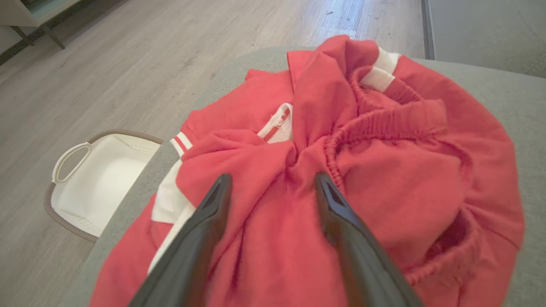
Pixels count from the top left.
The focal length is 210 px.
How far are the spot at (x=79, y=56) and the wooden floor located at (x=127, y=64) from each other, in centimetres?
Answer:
37.2
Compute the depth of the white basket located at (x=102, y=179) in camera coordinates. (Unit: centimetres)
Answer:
55.1
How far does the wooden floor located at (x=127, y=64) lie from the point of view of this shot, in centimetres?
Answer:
101.7
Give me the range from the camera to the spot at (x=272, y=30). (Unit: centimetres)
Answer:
107.3
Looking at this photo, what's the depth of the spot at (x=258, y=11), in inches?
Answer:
47.1
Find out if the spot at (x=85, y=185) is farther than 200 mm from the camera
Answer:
Yes
